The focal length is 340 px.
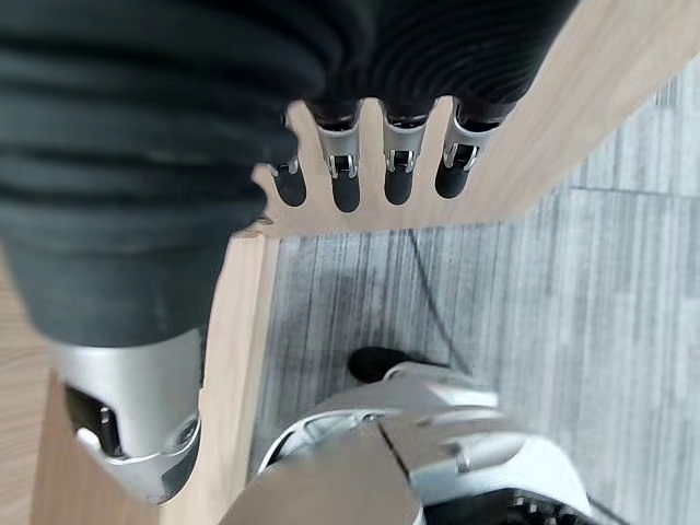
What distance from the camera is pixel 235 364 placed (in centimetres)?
55.9

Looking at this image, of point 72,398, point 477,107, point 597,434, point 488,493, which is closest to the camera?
point 72,398

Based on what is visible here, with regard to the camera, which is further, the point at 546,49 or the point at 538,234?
the point at 538,234

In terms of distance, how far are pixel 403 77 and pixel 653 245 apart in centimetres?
70.0

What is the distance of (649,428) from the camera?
544 millimetres

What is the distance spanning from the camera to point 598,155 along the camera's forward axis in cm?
58.7

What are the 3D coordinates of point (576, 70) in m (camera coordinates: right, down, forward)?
(0.151, -0.129, 0.213)

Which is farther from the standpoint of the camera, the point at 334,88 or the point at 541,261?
the point at 541,261

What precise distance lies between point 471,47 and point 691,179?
754 mm

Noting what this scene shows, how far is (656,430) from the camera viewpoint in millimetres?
542

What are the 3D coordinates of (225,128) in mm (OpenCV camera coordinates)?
(-16, -23, 52)

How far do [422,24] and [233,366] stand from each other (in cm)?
56.0

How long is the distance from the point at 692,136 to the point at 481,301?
43.8 centimetres

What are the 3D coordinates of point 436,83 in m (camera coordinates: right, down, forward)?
(0.024, -0.045, 0.080)

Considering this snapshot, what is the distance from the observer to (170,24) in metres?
0.04

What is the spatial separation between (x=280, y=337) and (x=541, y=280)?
460 millimetres

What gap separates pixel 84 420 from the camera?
0.221ft

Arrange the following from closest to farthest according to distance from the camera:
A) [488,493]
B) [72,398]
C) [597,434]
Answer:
[72,398] < [488,493] < [597,434]

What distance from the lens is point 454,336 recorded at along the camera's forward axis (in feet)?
1.95

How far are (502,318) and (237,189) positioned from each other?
0.61 m

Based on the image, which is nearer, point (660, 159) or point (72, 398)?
point (72, 398)

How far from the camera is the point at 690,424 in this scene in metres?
0.54

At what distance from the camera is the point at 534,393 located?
57.2 centimetres
